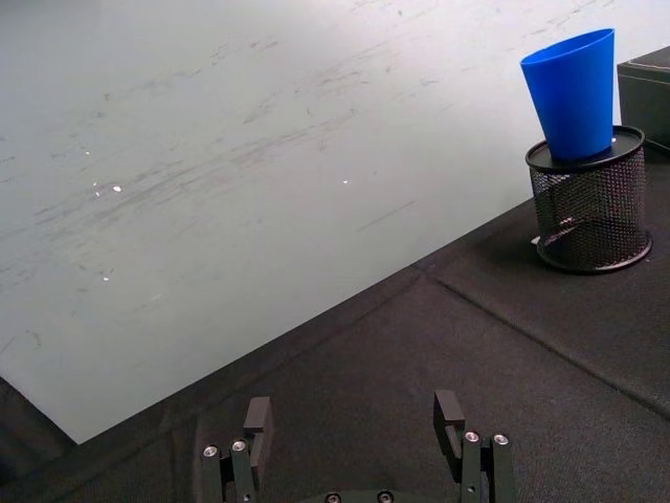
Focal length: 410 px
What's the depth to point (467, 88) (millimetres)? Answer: Roughly 720 mm.
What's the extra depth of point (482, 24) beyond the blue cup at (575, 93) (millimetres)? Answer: About 391 mm.
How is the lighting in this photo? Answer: The light is fairly even, with the pale panel looking bright and the surface below it quite dark.
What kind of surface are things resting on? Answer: A dark, cloth-like surface
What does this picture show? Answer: A blue cup stands on an upside-down black mesh holder beside a scuffed pale panel, with two dark gripper fingers at the bottom edge.
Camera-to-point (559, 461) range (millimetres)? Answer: It's about 227 mm away.
